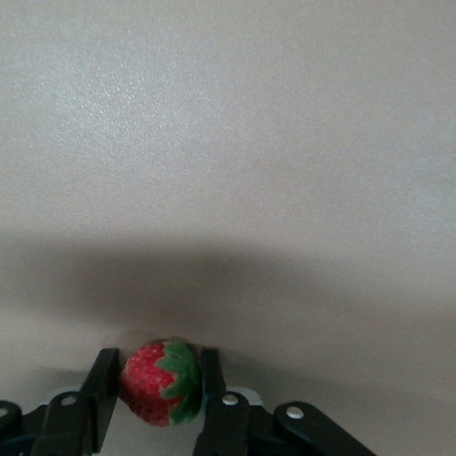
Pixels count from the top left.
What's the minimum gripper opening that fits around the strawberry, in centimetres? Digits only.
2.9

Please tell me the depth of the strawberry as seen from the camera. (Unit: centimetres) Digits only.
12.8

